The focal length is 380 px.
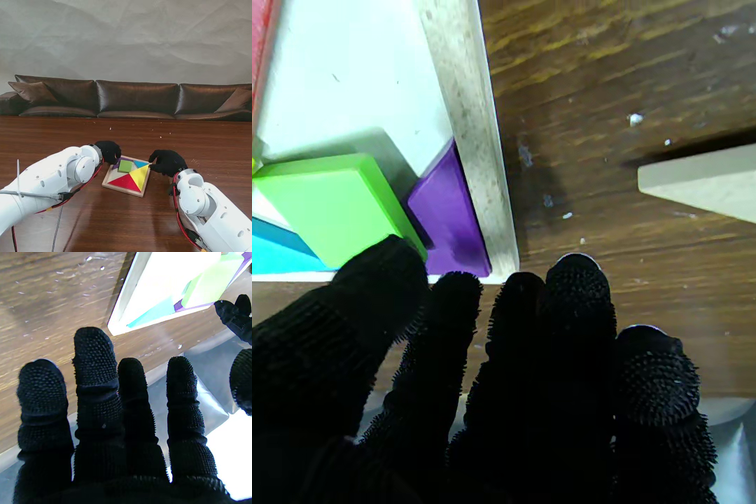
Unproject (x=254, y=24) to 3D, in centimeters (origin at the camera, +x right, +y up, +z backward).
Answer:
(-5.5, 5.0, -8.1)

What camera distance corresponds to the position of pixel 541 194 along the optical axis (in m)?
0.14

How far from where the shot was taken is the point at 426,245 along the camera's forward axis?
150mm

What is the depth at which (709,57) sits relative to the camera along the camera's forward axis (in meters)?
0.09

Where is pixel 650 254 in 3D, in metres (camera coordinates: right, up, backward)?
(0.059, -0.001, -0.160)

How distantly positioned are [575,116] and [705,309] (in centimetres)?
13.4

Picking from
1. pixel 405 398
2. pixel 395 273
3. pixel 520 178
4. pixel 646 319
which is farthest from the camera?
pixel 646 319

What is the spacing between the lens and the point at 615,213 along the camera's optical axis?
0.464ft

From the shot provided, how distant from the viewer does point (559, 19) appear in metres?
0.09

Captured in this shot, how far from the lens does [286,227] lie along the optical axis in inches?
6.18

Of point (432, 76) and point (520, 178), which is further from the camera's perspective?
point (520, 178)

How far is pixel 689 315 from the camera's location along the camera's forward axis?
8.00 inches

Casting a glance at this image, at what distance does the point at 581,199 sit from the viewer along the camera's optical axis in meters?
0.14

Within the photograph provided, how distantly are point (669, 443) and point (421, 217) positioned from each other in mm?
99

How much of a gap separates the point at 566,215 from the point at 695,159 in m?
0.05

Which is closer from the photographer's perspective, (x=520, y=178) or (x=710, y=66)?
(x=710, y=66)

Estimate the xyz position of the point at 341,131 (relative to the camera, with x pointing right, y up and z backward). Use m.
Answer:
(-0.049, 0.036, -0.113)

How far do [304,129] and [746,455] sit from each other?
0.39 m

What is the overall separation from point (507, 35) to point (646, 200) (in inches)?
2.82

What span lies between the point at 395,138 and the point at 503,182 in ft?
0.12

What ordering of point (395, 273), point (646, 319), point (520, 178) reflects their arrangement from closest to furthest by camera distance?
point (395, 273) < point (520, 178) < point (646, 319)

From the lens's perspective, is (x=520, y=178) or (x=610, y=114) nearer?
(x=610, y=114)

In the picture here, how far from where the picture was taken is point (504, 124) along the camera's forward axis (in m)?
0.12
